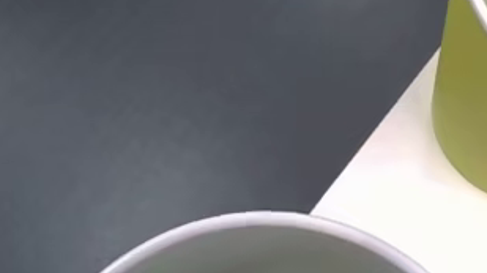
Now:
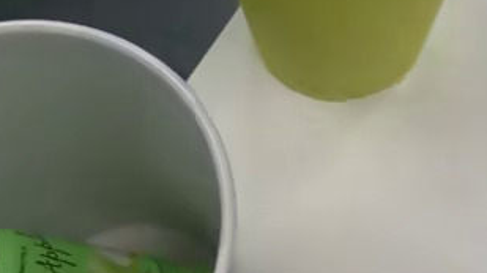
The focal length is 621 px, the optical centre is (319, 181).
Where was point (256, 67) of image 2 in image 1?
[433, 145]
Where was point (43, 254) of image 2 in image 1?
out of view
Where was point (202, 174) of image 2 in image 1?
out of view
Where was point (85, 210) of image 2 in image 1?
out of view
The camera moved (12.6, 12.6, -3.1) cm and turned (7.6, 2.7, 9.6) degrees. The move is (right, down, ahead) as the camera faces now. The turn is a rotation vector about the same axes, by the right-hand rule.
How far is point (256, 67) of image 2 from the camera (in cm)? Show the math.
Same point in image 1: (433, 145)
Lens distortion: small
With the camera's turn undone = (433, 145) rotated by (-7.6, -2.7, -9.6) degrees = (402, 211)
Shift in x = 402 - 256 = 146 px
Pixels from centre = 402 - 319 = 83 px
Depth = (focal length * move right - pixels from centre * move ahead) / shift = (621 * 12.6 - 83 * (-3.1)) / 146 = (7824.6 - (-257.3)) / 146 = 8081.9 / 146 = 55.4 cm
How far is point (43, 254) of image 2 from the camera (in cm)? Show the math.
Same point in image 1: out of view, so can't triangulate
Depth by eye: about 33.5 cm
